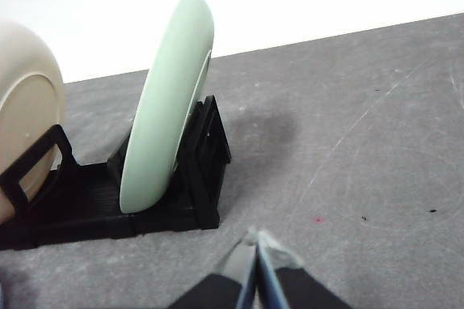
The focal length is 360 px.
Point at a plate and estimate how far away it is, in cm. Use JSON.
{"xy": [173, 86], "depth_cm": 23.7}
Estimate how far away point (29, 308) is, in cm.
28.9
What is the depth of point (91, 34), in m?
0.765
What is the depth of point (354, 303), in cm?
23.8
